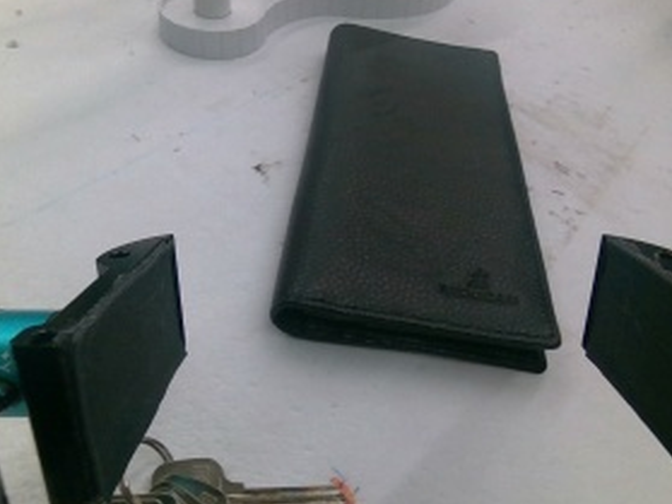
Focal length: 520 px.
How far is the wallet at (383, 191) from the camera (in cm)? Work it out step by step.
Actual span ≈ 9.2 cm
Edges: (302, 176), (533, 221)
Span in the image = √((533 - 302)² + (221 - 176)²) = 235 px
Depth = focal length · actual span / span in the image = 520 · 9.2 / 235 = 20.4 cm
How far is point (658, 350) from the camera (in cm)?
8.3
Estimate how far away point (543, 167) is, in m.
0.25
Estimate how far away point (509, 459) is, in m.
0.16
